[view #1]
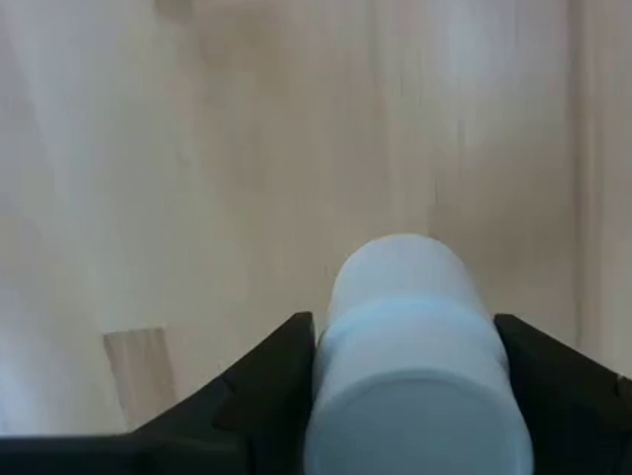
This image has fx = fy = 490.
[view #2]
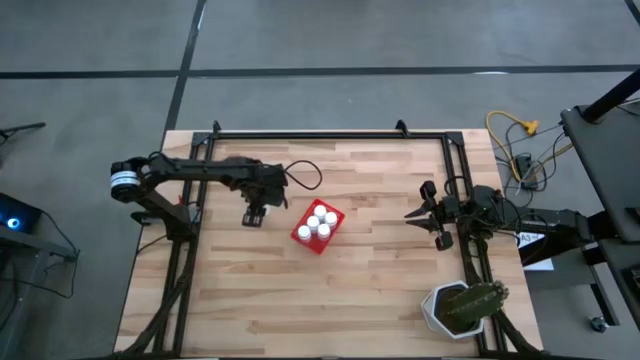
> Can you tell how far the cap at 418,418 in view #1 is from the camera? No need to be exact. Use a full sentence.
Looking through the camera, the cap at 418,418 in view #1 is about 7 centimeters away.
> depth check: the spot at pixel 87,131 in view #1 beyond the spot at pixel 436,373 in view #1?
yes
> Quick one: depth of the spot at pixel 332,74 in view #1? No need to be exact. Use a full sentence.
The range from the camera to the spot at pixel 332,74 in view #1 is 14 centimeters.
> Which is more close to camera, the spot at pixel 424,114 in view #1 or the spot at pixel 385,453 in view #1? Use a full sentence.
The nearer to the camera, of the spot at pixel 424,114 in view #1 and the spot at pixel 385,453 in view #1, is the spot at pixel 385,453 in view #1.
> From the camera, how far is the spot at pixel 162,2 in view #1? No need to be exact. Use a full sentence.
The spot at pixel 162,2 in view #1 has a depth from the camera of 14 centimeters.
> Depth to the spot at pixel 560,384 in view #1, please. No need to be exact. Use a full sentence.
The range from the camera to the spot at pixel 560,384 in view #1 is 7 centimeters.
